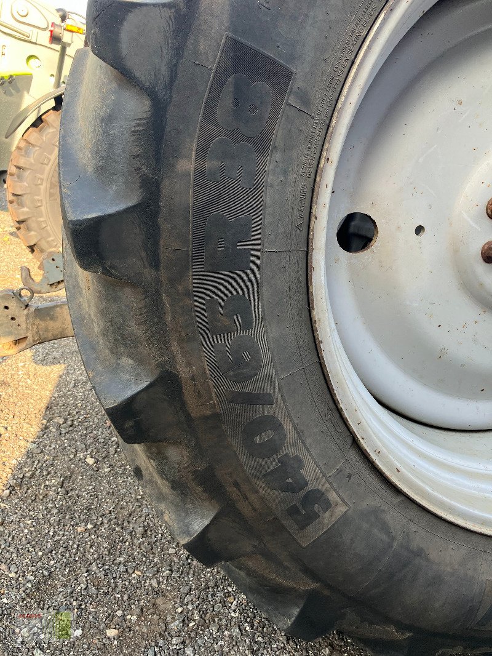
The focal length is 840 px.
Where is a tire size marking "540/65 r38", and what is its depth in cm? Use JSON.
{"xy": [239, 288], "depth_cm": 114.5}
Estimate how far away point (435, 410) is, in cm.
144.1
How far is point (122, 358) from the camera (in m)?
1.19
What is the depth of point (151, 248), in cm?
112.3
